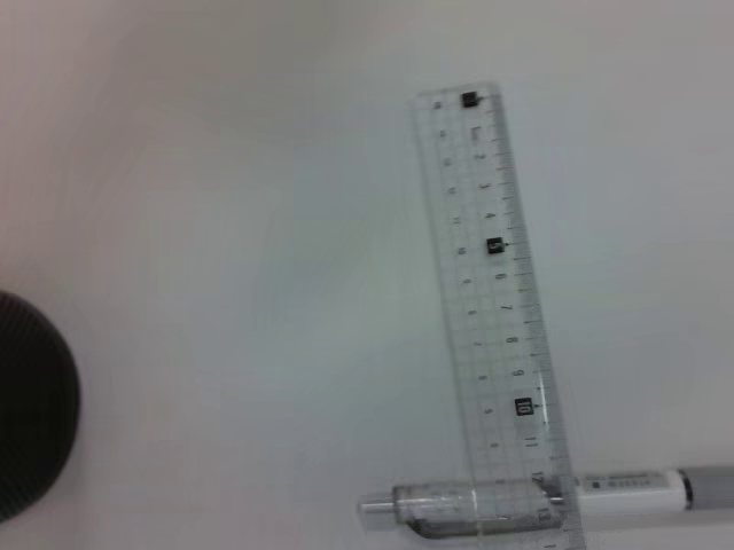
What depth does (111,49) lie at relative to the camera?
24.0 cm

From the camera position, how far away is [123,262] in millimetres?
229

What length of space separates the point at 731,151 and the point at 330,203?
0.127 m

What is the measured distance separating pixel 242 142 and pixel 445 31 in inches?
3.01

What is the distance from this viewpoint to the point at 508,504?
20.3cm

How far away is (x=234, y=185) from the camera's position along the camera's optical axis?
23.0cm

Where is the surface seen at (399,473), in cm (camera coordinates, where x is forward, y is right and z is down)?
(21.3, 1.2, 6.0)

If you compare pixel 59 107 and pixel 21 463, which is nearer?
pixel 21 463

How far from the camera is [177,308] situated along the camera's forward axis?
22.6 cm

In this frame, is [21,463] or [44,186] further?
[44,186]

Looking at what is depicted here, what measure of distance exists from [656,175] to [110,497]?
19.8 centimetres

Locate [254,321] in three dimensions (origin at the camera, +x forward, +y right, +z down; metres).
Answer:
(0.223, -0.034, 0.014)

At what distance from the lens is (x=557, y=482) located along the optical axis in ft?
0.668

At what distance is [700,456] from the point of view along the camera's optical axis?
0.208 m

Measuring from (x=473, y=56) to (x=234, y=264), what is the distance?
0.104m

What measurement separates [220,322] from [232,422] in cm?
3.2

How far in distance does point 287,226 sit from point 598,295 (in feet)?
0.328

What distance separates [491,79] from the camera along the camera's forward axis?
0.751 feet

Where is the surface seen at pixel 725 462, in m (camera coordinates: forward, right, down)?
(0.207, 0.108, 0.054)

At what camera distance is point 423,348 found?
218 millimetres
